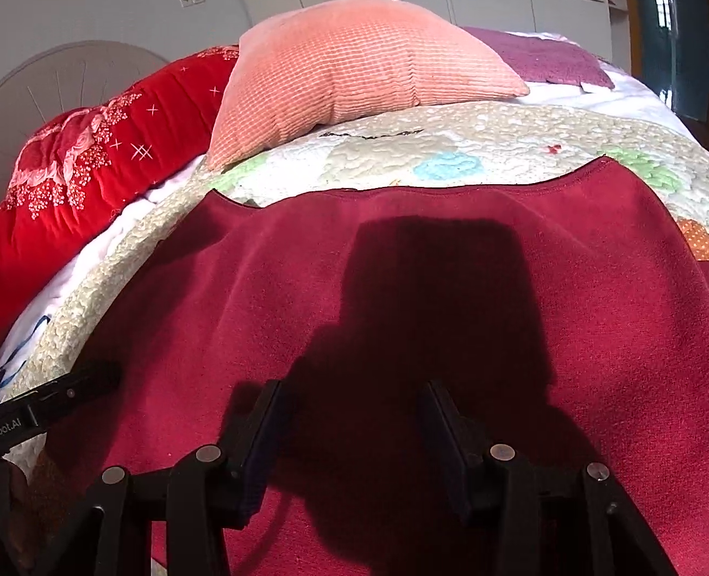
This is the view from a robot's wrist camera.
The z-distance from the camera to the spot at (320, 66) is 32.6 centimetres.
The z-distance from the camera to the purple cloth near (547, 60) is 41.8 centimetres.
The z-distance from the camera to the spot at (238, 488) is 6.6 centimetres.
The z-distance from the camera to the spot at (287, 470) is 11.0 centimetres.
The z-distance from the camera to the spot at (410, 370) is 12.7 centimetres.
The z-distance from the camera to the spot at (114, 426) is 14.0 centimetres.
